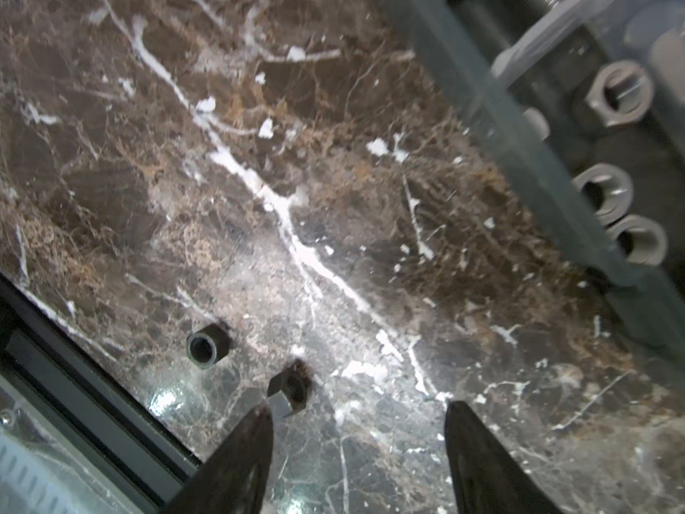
(1) For a 1.5 cm opening, is the black hexagonal nut at (x=290, y=384) narrow enough?
Solution: No.
